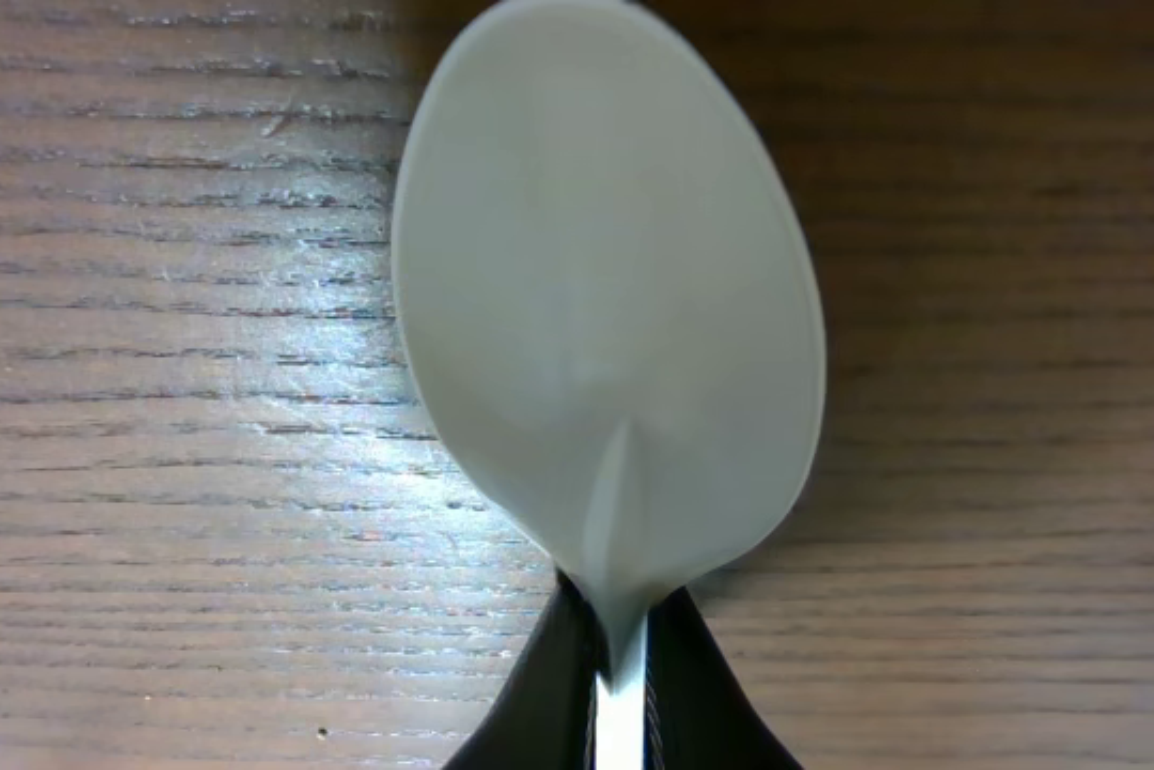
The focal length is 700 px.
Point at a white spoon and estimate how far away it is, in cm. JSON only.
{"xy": [607, 300], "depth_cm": 6.7}
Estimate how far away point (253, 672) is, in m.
0.109
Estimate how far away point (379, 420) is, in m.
0.079
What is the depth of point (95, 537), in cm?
9.1
